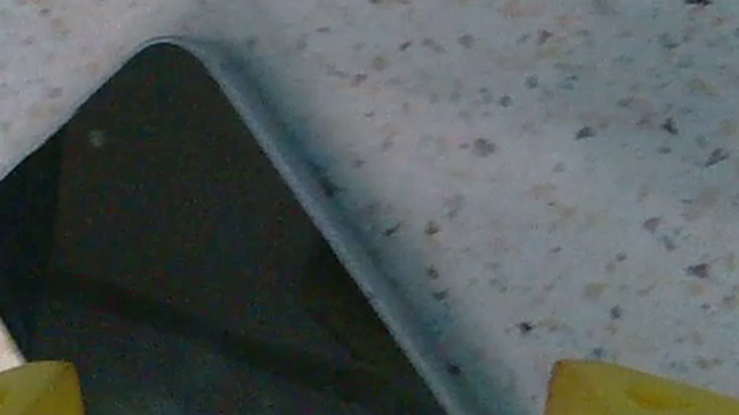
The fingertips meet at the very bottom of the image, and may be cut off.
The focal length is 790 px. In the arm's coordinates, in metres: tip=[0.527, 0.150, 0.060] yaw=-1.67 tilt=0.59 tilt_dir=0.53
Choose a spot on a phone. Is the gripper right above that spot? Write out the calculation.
Phone: at (166, 250)
Spot straight below the gripper: (391, 326)
Gap right in the picture ~ -0.040 m
Gap up in the picture ~ 0.010 m
Picture right, in the arm's axes = (cos(yaw), sin(yaw)) = (cos(-1.67), sin(-1.67)) = (-0.099, -0.995)
Picture up, in the arm's axes = (-sin(yaw), cos(yaw)) = (0.995, -0.099)
Move = gap right * picture right + gap up * picture up = -0.040 * (-0.099, -0.995) + 0.010 * (0.995, -0.099) = (0.014, 0.039) m
New position = tip + move = (0.527, 0.150) + (0.014, 0.039) = (0.541, 0.189) m
Length of the move = sqrt(0.014**2 + 0.039**2) = 0.041 m
Lined up (within 0.02 m)? 0.041 >= 0.02, so no
